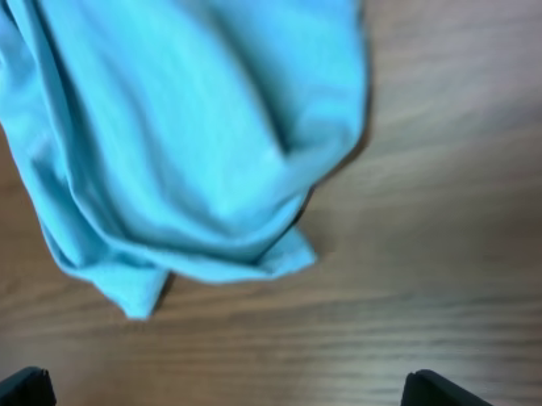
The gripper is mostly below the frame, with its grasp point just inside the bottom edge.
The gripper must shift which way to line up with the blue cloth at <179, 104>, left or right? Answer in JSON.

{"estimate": "left"}

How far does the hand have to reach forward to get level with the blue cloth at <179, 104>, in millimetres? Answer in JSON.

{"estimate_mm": 178}

